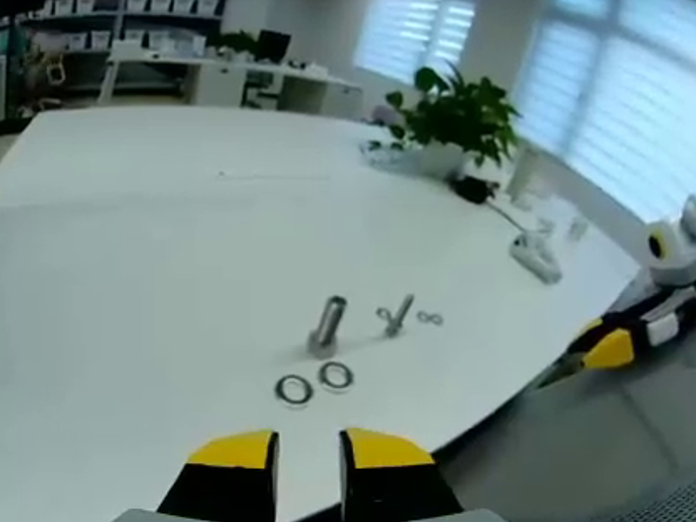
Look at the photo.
What's the camera depth reading for pixel (589, 174)? Round it. Tell me briefly. -> Estimated at 2.1 m.
What's the camera depth reading for pixel (378, 245)? Round it. Tell me briefly. -> Estimated at 0.6 m.
What's the camera depth reading for pixel (521, 99)? Round it. Tell me briefly. -> Estimated at 2.5 m.
What's the camera depth reading for pixel (198, 370)? Round it. Tell me briefly. -> Estimated at 0.3 m.
What's the camera depth reading for pixel (161, 209)? Round it. Tell me briefly. -> Estimated at 0.5 m.
